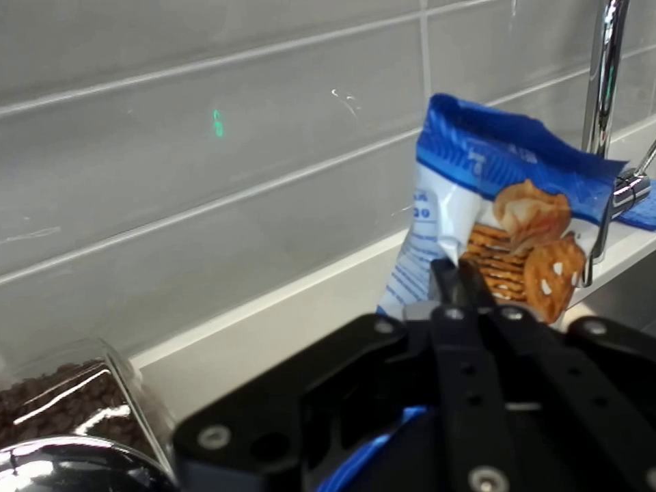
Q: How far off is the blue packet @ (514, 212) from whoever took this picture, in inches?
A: 6 in
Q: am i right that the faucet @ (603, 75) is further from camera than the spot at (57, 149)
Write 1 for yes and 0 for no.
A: 1
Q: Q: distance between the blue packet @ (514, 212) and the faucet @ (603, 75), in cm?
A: 48 cm
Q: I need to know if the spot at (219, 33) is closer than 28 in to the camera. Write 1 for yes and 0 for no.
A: 1
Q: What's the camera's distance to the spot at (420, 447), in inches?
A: 3 in
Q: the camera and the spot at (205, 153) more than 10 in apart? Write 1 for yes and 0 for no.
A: 1
